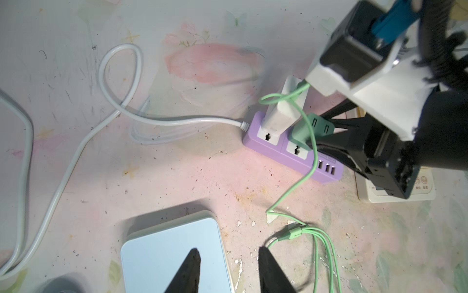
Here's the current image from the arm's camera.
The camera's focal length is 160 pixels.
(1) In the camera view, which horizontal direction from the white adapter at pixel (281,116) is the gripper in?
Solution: left
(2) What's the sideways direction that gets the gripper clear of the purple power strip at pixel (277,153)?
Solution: left
